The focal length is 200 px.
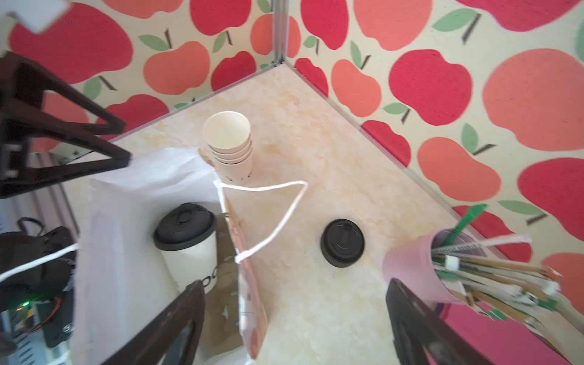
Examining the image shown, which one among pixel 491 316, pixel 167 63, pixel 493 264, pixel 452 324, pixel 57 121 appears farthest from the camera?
pixel 167 63

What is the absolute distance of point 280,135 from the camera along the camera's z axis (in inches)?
23.63

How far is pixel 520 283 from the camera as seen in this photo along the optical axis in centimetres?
27.5

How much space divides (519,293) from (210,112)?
2.335 feet

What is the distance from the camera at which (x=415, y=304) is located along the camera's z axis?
80 millimetres

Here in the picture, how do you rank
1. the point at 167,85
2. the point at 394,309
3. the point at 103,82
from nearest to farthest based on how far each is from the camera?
the point at 394,309
the point at 103,82
the point at 167,85

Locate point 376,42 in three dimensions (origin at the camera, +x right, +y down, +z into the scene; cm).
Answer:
(20.8, -31.3, 51.2)

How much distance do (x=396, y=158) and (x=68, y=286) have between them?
80.9 cm

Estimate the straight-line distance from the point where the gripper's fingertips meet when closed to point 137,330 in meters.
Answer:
0.23

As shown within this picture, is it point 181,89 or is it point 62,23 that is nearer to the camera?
point 62,23

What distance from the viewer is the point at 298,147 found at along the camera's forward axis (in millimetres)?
586

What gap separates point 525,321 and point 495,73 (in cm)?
37.9

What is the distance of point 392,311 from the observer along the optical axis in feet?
0.31

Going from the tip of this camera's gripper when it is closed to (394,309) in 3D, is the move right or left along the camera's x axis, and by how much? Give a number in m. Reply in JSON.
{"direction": "right", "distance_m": 0.045}

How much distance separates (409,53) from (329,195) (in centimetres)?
35.9

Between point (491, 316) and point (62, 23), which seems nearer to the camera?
point (491, 316)

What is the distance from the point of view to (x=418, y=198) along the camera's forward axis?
1.804ft

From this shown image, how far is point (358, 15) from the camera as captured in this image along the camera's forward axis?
1.686ft

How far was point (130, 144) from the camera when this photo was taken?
53.6 centimetres

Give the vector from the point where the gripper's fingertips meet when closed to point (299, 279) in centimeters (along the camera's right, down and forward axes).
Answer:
(1.3, 15.3, 33.6)

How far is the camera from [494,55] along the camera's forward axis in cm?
36.7

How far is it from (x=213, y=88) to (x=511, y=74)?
0.75 meters

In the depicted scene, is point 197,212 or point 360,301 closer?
point 197,212

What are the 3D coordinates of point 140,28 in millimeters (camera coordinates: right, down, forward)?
(-355, -320, 473)

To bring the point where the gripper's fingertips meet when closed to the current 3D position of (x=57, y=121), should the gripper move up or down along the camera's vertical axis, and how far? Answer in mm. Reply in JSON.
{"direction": "up", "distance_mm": 84}

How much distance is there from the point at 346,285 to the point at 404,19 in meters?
0.55

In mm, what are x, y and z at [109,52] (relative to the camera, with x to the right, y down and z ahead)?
(-420, -264, 466)
